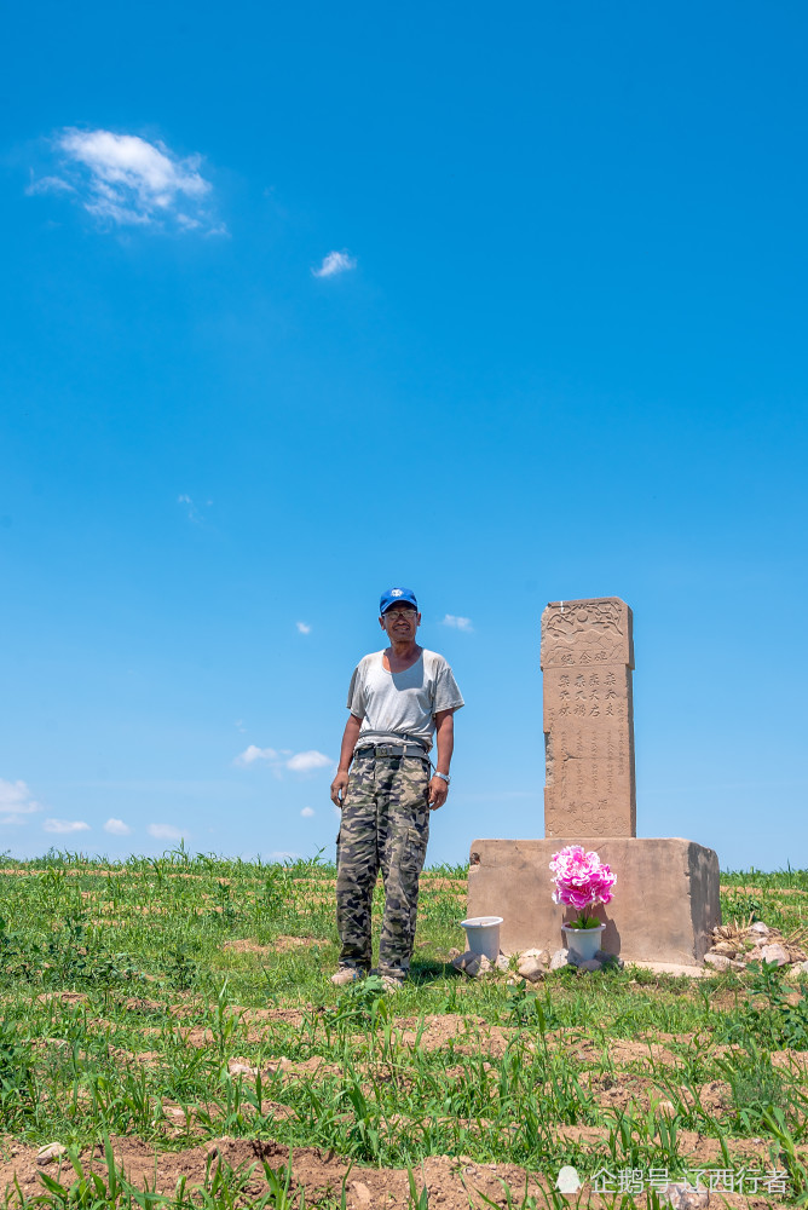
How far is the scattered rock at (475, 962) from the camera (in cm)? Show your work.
Opposite edges: (457, 956), (489, 972)
Real size ≈ 21.3 cm
Apparent size = sqrt((489 - 457)^2 + (972 - 956)^2) = 36 px
Focal length ≈ 970 px
Distance = focal length * real size / apparent size = 970 * 21.3 / 36 = 573.9 cm
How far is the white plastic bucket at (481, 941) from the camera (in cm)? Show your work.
Opposite edges: (493, 915), (493, 960)
Real size ≈ 27.6 cm
Apparent size = 960 - 915 = 45 px
Distance = focal length * real size / apparent size = 970 * 27.6 / 45 = 594.9 cm
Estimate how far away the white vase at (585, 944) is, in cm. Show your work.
Opposite edges: (561, 928), (604, 928)
Real size ≈ 27.7 cm
Apparent size = 604 - 561 = 43 px
Distance = focal length * real size / apparent size = 970 * 27.7 / 43 = 624.9 cm
